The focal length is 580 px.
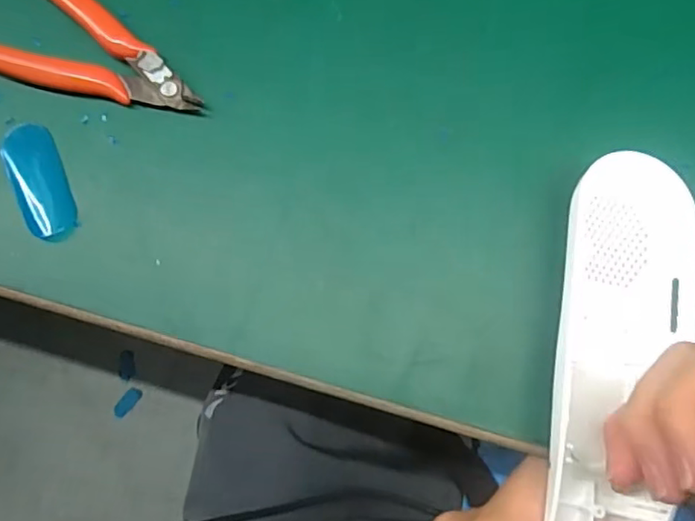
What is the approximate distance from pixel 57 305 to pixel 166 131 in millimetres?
92

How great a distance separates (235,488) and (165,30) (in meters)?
0.323

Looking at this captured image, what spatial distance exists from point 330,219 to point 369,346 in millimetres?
59

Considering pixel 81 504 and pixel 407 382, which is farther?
pixel 81 504

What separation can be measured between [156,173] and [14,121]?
0.248ft

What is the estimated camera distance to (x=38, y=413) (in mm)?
979

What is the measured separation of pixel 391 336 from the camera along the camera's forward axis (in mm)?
254

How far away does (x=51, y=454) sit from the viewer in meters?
0.988

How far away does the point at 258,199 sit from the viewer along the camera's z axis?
0.261m

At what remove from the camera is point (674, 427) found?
18.7 cm

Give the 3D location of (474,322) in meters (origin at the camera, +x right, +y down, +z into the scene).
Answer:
(0.054, 0.026, 0.256)

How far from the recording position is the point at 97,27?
0.857 feet

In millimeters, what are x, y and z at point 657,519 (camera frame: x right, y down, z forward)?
(116, 96, 233)

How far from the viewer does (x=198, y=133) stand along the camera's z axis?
26.5cm

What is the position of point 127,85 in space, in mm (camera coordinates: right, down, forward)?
(-103, -83, 263)

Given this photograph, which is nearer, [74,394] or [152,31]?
[152,31]

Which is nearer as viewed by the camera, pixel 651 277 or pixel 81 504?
pixel 651 277

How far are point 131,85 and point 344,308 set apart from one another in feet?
0.471

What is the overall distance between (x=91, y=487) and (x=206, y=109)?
0.924 meters

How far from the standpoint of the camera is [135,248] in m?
0.256

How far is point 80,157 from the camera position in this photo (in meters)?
0.262
